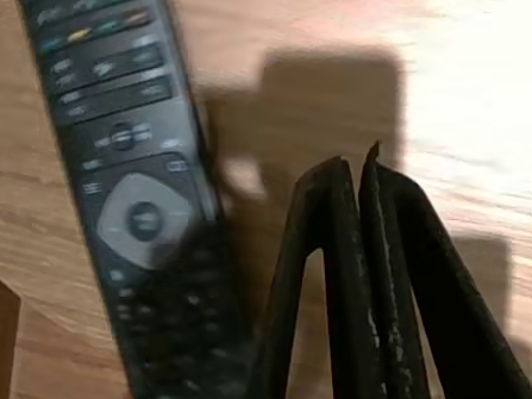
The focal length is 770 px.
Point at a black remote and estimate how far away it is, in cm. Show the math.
Position in the image: (98, 14)
Edge pixels: (64, 162), (199, 124)
Span in the image = √((199 − 64)² + (162 − 124)²) = 140 px
Real span ≈ 4.7 cm
Depth = focal length × real span ÷ span in the image = 770 × 4.7 ÷ 140 = 25.9 cm
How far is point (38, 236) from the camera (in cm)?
27.4
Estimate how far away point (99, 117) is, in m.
0.250
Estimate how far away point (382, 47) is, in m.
0.246
